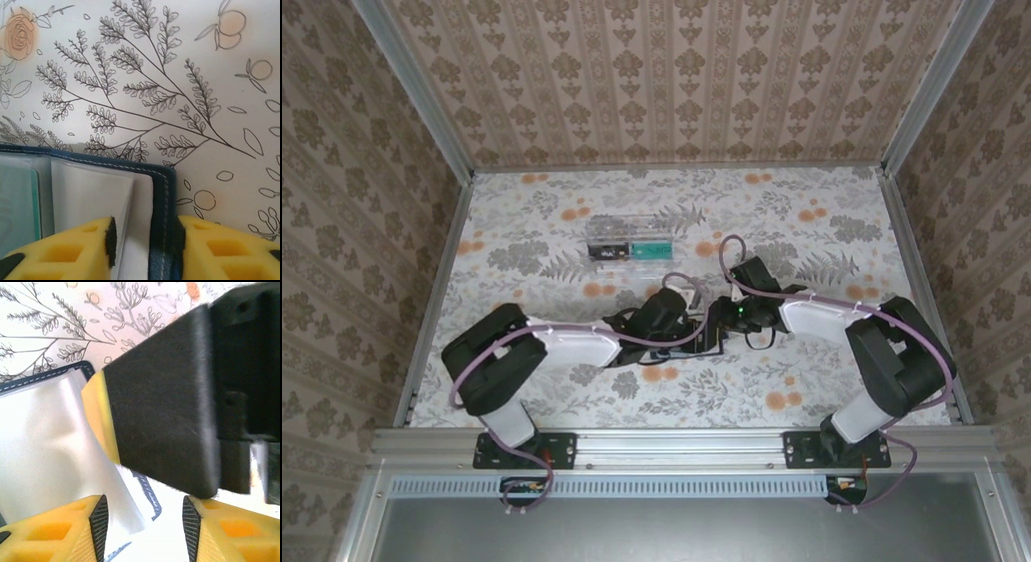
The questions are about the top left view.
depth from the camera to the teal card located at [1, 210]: 13.6 centimetres.
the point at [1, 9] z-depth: 14.0 centimetres.
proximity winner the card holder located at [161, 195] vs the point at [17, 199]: The card holder located at [161, 195].
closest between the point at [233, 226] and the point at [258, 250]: The point at [258, 250].
